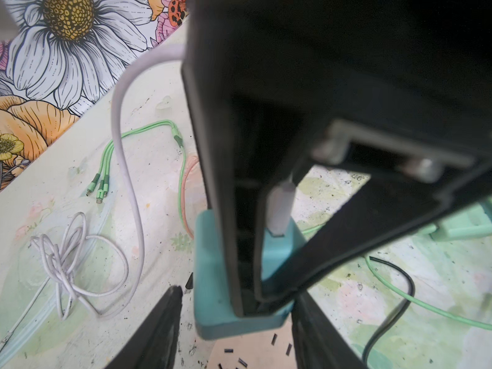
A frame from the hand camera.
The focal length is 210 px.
Operator: how far is the hand from the teal charger block at [217, 321] at the finger tips
Give it in centimetres. Format: JSON
Robot: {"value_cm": 1.6}
